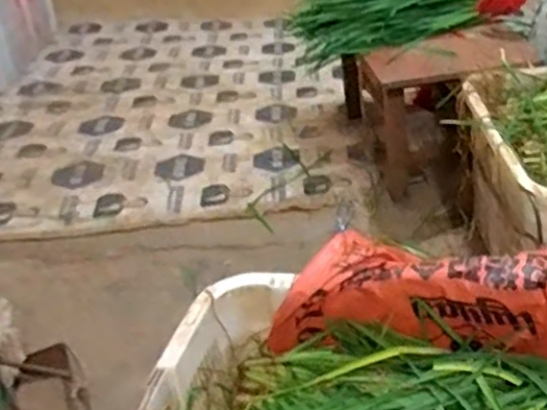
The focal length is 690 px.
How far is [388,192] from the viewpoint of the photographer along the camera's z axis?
5.652 feet

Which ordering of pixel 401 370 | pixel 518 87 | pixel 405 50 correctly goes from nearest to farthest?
1. pixel 401 370
2. pixel 518 87
3. pixel 405 50

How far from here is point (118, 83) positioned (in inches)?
103.52

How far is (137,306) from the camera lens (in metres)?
1.58

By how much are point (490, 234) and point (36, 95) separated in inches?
67.63

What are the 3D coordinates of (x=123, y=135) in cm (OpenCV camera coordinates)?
(-40.8, -19.8, 218.1)

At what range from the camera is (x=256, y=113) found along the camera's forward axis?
2.22 meters

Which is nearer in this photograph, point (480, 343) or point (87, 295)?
point (480, 343)

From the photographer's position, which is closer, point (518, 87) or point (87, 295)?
point (518, 87)

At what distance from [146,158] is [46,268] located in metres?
0.44

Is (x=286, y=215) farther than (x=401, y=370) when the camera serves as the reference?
Yes

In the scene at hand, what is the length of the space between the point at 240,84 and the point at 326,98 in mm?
320

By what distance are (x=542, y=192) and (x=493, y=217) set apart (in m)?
0.29

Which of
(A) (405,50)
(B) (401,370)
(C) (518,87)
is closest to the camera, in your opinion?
(B) (401,370)

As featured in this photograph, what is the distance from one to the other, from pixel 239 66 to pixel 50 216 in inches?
41.22

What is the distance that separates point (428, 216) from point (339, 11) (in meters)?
0.57

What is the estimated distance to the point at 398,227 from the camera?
1.64 m

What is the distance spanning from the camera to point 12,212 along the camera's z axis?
1.88 metres

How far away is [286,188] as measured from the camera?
5.825 feet

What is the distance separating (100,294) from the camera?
1622mm

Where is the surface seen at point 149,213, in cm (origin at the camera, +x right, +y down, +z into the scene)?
(-28.2, 2.3, 180.7)

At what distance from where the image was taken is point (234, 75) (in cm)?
251.6

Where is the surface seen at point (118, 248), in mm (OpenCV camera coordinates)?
(-340, 103, 1742)
